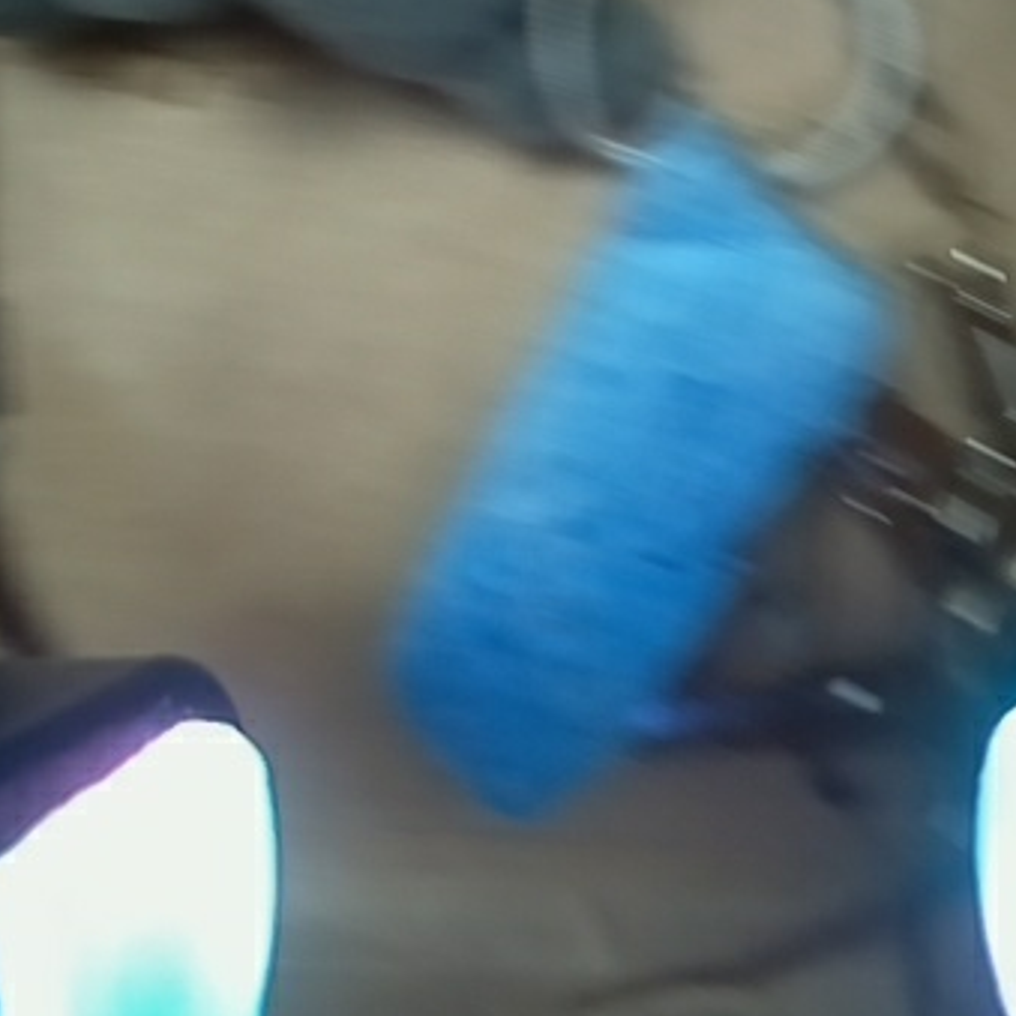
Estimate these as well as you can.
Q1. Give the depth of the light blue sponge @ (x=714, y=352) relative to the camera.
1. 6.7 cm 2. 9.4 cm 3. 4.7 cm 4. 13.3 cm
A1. 2

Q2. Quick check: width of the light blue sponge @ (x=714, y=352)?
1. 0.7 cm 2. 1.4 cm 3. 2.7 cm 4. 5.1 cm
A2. 3

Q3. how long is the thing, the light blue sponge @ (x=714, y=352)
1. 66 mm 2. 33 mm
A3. 1

